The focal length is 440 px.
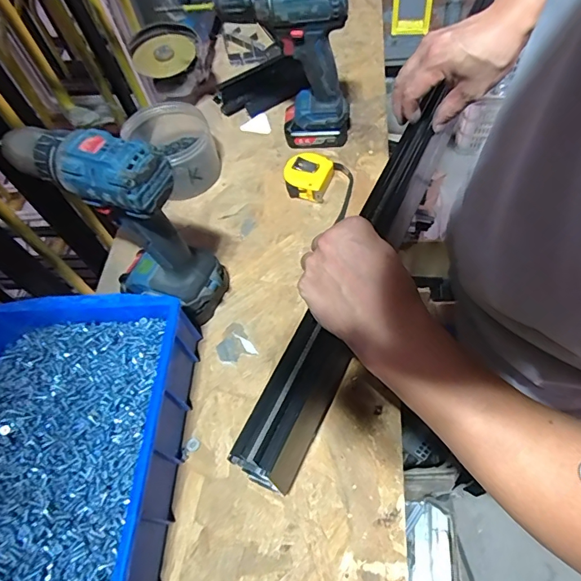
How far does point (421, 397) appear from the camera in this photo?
284mm

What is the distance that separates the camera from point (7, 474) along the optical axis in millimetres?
411

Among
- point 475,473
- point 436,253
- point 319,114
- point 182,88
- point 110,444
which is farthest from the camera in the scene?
point 436,253

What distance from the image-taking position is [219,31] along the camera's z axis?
0.856 metres

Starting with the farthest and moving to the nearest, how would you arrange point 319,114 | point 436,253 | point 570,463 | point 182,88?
point 436,253
point 182,88
point 319,114
point 570,463

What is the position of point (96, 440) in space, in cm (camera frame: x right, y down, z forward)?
(-17.2, 13.6, 41.5)

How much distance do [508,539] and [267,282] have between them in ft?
3.479

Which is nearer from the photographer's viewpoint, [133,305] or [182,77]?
[133,305]

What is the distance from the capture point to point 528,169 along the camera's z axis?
0.267m

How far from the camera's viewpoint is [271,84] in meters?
0.753

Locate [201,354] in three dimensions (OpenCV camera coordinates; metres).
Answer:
(-0.099, 0.073, 0.515)

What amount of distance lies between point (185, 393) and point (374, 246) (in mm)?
267

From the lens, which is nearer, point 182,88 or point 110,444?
point 110,444

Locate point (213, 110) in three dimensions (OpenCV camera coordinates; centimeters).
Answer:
(-12.1, -29.3, 74.7)

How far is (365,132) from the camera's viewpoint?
26.88 inches

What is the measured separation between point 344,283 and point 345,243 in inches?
1.27

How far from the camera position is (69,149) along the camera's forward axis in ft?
1.232

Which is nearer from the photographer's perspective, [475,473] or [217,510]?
[475,473]

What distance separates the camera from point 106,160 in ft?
1.192

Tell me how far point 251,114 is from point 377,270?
505 millimetres

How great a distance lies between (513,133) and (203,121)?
457 millimetres

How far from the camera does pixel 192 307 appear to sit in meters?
0.503

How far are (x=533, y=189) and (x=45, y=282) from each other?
37.97 inches
